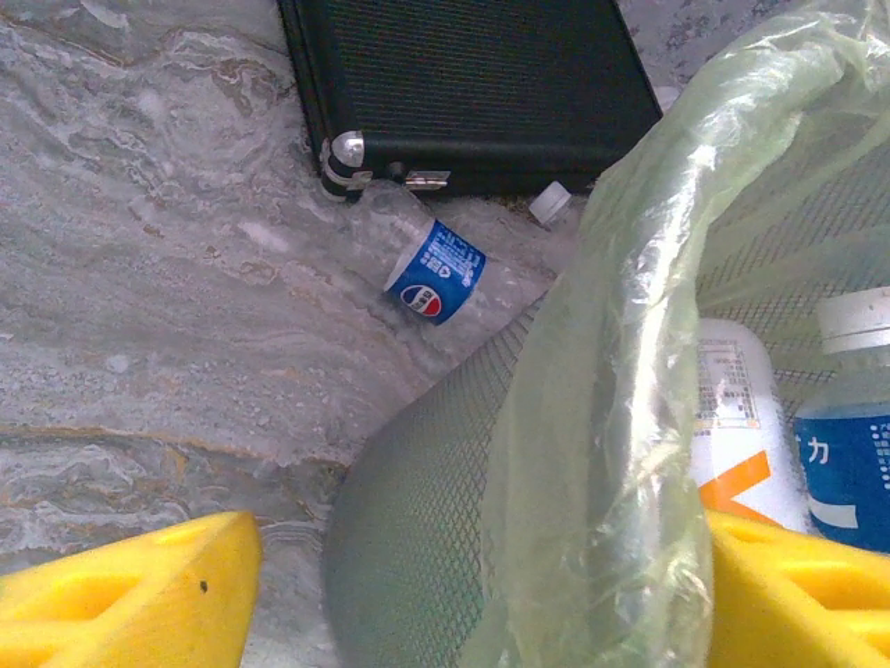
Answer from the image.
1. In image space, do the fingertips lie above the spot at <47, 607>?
Yes
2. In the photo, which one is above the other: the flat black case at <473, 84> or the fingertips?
The flat black case at <473, 84>
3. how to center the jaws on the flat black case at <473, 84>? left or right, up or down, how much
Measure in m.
Right 0.010 meters, up 0.066 meters
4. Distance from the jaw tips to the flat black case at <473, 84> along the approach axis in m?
0.352 meters
